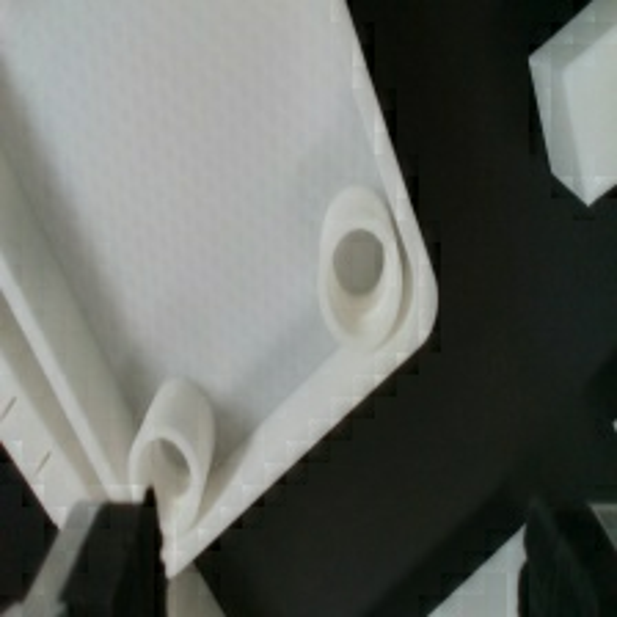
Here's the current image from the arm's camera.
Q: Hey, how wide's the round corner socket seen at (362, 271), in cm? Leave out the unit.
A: 3
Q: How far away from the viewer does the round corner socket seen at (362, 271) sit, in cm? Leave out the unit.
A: 19
